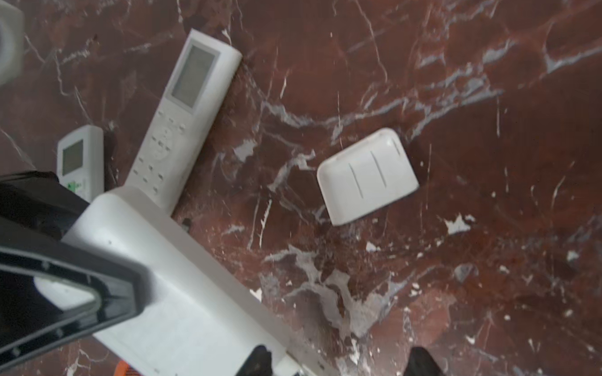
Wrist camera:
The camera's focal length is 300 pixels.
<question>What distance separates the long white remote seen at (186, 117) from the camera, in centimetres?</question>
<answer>approximately 24.8 centimetres</answer>
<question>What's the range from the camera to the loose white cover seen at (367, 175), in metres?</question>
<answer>approximately 0.178 metres</answer>
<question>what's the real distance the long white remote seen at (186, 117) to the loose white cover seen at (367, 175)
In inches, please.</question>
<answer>approximately 6.0 inches</answer>
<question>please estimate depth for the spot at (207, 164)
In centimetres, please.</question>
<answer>approximately 25.4 centimetres</answer>
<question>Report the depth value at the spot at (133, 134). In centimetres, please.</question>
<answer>approximately 30.8 centimetres</answer>
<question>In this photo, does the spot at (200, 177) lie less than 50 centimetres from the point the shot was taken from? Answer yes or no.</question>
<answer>yes</answer>
